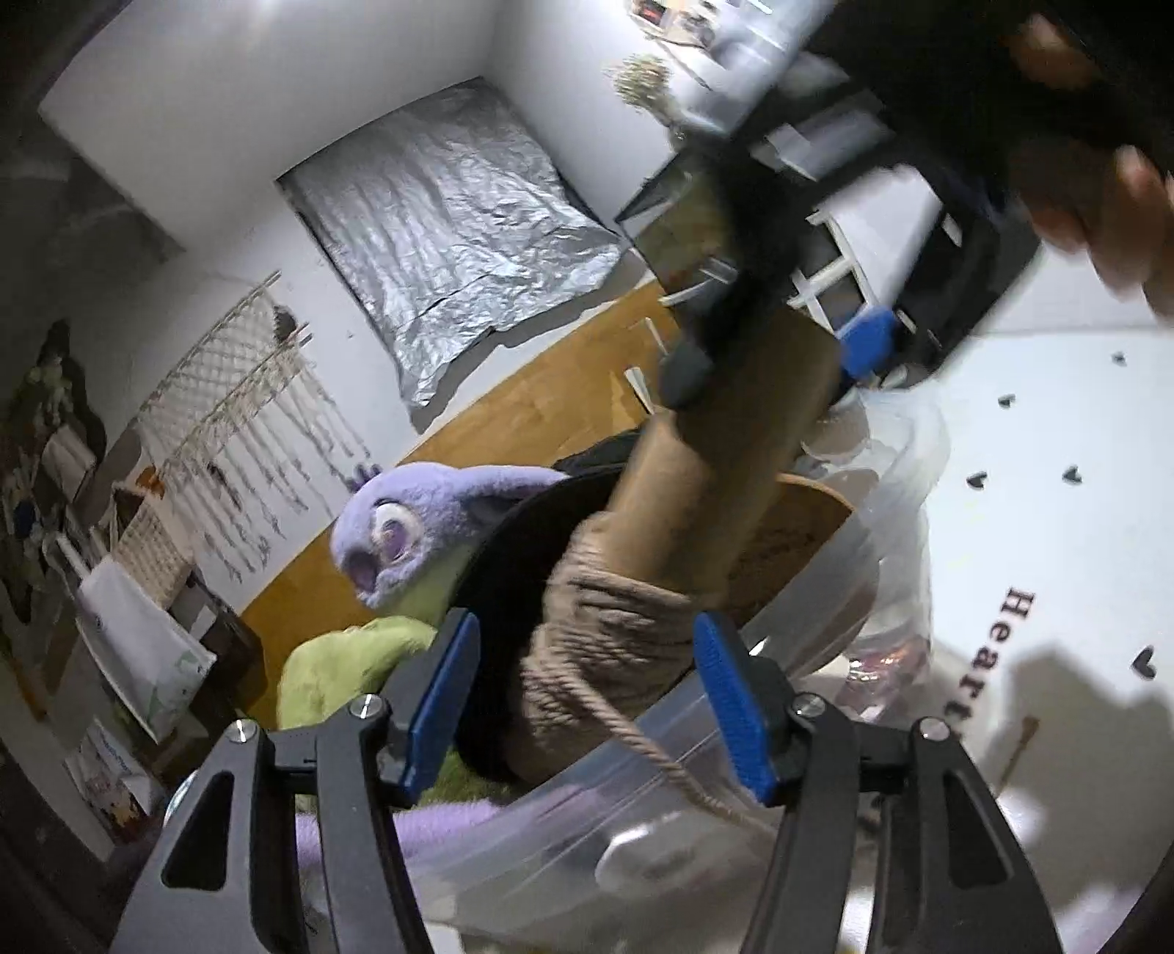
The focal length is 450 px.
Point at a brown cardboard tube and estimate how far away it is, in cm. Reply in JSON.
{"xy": [695, 492], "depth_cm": 11.2}
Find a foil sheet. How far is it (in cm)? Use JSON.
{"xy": [442, 213], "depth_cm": 93.5}
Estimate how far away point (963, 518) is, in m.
0.313
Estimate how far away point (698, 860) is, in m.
0.168
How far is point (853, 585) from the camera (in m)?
0.130
